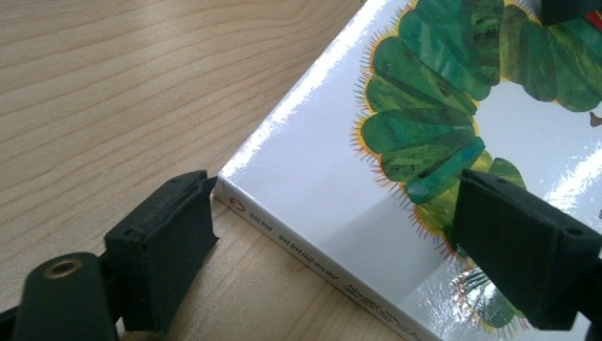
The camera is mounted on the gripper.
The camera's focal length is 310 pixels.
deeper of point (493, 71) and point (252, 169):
point (493, 71)
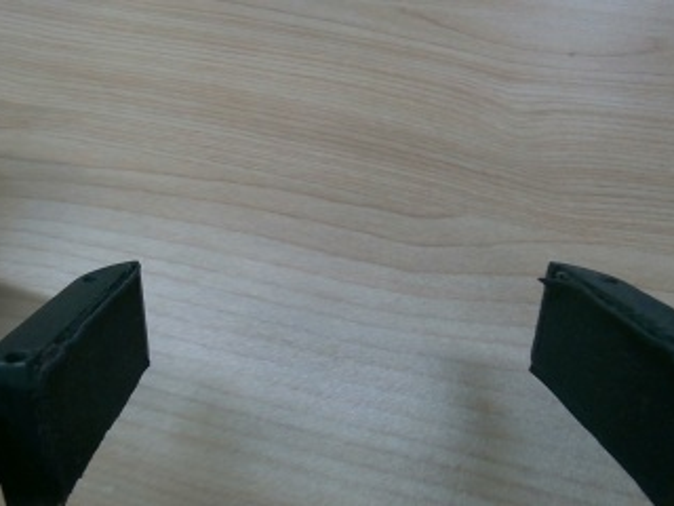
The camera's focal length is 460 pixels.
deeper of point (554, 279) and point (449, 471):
point (449, 471)
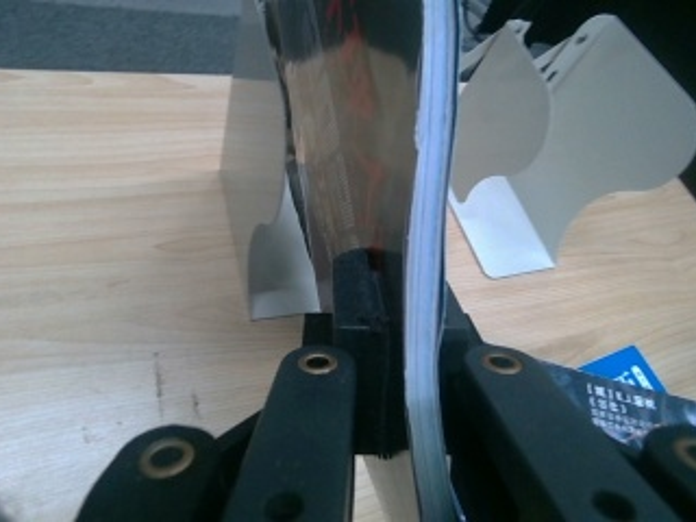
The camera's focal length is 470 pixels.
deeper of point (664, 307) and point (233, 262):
point (664, 307)
